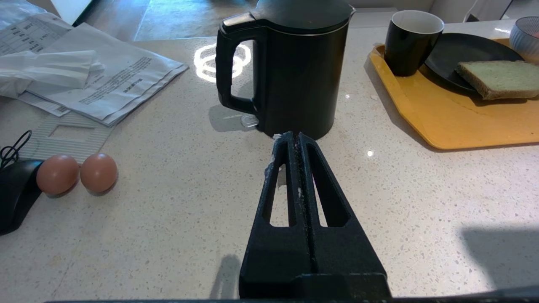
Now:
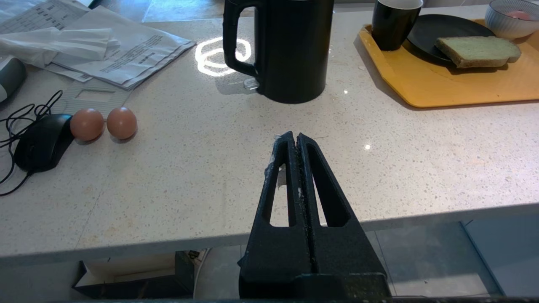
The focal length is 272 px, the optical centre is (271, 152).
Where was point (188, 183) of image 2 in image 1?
[174, 251]
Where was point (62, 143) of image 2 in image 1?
[28, 198]
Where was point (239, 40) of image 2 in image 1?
[236, 63]
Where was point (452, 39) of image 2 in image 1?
[475, 64]
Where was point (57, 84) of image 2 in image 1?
[30, 119]
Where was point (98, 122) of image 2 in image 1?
[71, 171]
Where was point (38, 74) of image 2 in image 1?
[9, 106]
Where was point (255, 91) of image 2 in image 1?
[254, 128]
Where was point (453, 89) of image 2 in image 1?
[479, 124]
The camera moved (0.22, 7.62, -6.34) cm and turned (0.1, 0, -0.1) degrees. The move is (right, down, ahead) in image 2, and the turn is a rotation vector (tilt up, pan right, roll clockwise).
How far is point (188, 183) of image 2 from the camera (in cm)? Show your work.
Match in image 1: (174, 251)
Lens distortion: small
Corrected for the turn = (174, 251) rotated by (-0.1, 0, 0.1) degrees = (174, 251)
Parallax in y = 251 - 183 = 68 px
Pixels from centre = 251 - 152 = 99 px
Depth = (focal length * move down - pixels from centre * move ahead) / parallax = (272 * 7.62 - 99 * (-6.34)) / 68 = (2072.64 - (-627.66)) / 68 = 2700.3 / 68 = 39.7 cm
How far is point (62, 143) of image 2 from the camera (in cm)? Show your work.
Match in image 1: (28, 198)
Lens distortion: too large to triangulate
Depth by eye ~ 42.8 cm
